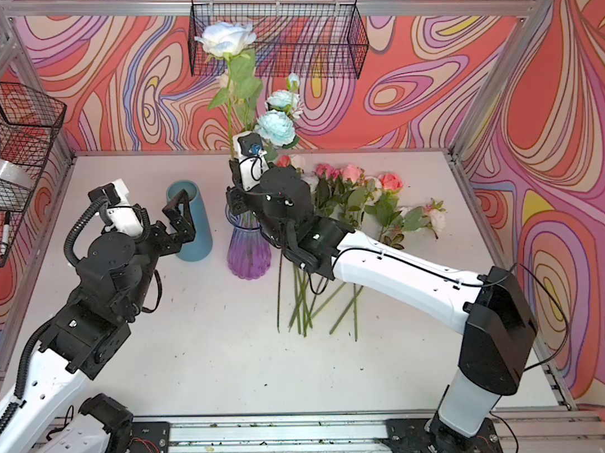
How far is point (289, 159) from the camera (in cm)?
113.8
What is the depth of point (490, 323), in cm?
44.0
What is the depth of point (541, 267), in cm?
93.0
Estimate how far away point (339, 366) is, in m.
0.85
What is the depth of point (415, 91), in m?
1.14
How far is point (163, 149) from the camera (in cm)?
126.6
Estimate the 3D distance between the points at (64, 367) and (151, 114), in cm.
82.9
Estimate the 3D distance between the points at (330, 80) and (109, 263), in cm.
83.6
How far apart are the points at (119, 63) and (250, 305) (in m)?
0.69
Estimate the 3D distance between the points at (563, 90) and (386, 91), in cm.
39.6
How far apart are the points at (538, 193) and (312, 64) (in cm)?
61.4
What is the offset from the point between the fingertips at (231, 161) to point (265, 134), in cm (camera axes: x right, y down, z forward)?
6.2, -5.0, -1.3
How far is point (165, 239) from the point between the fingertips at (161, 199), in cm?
10.7
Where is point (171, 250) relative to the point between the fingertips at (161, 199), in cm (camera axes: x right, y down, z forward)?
2.9, 7.7, -7.1
